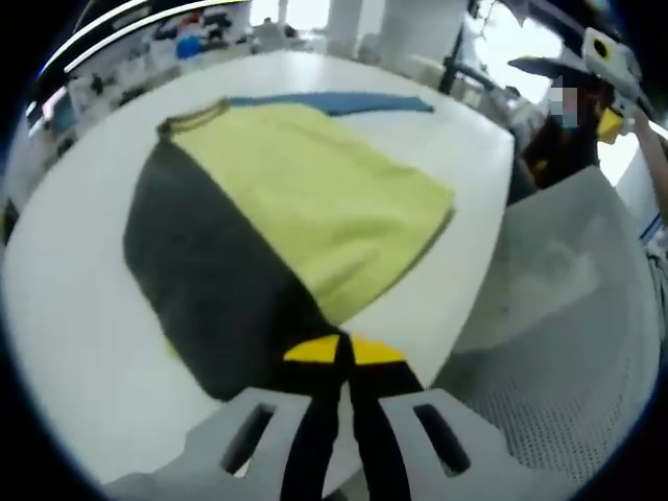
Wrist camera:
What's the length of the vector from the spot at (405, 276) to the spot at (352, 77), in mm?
609 millimeters.
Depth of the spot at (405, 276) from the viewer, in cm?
17.6 centimeters.
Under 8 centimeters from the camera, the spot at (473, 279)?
No.
